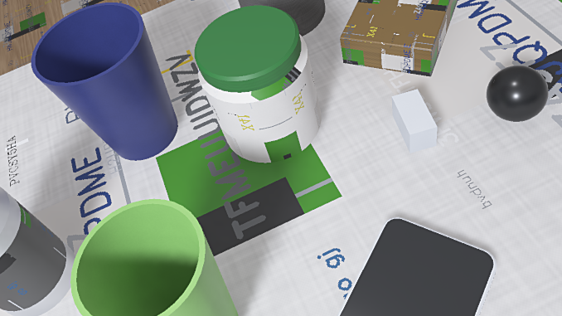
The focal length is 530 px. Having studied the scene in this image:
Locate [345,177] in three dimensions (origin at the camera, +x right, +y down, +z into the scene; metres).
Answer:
(0.047, 0.014, 0.392)

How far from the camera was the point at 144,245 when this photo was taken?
305 mm

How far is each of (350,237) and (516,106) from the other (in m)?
0.143

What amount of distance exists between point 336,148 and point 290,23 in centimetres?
10.4

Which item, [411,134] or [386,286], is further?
[411,134]

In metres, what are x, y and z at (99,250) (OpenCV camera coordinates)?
(-0.096, 0.049, 0.282)

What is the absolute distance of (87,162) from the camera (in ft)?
1.475

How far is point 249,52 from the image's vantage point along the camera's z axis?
0.347 metres

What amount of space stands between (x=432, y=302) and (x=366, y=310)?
0.039 m

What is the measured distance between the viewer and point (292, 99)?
1.185 ft

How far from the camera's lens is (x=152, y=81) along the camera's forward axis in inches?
15.36

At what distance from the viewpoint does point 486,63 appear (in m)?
0.427

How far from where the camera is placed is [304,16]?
18.59 inches

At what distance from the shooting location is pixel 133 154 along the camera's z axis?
431 mm

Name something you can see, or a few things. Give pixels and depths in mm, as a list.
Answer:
- cup (151,279): 322 mm
- block (414,121): 381 mm
- box (400,21): 430 mm

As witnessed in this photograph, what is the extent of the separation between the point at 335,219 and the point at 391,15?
17.9cm
